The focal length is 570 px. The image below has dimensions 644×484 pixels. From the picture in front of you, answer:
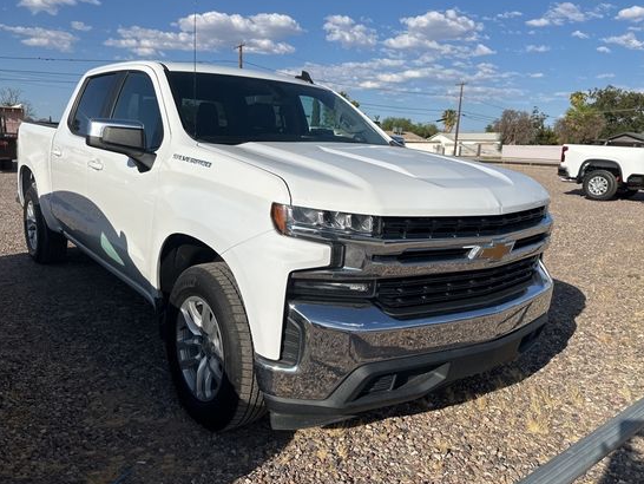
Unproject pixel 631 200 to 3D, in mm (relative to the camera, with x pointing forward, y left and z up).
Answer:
(15800, -8551, 1161)

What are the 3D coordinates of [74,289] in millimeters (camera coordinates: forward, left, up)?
(5015, 2191, -423)

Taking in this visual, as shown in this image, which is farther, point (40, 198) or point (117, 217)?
point (40, 198)

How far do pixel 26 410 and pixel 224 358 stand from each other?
127 centimetres

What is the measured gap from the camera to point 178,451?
2737 mm

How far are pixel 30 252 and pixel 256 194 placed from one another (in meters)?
4.60

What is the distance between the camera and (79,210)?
14.4ft

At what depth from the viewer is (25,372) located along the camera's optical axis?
3.43 meters

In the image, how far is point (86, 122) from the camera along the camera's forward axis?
4.53m

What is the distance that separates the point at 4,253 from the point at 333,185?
537 centimetres

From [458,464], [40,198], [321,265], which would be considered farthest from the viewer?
[40,198]

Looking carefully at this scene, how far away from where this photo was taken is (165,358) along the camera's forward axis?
147 inches

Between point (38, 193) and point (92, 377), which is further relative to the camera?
point (38, 193)

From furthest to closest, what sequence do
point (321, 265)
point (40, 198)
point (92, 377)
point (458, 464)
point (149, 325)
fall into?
point (40, 198), point (149, 325), point (92, 377), point (458, 464), point (321, 265)

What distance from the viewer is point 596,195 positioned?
595 inches

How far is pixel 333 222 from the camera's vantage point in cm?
235

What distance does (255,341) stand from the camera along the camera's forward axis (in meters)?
2.43

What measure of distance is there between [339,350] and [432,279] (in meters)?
0.56

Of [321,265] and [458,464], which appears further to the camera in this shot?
[458,464]

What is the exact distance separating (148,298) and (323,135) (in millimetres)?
1611

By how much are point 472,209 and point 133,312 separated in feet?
9.93

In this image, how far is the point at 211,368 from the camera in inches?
111

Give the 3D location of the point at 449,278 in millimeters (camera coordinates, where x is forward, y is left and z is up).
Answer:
(2599, -582, -163)
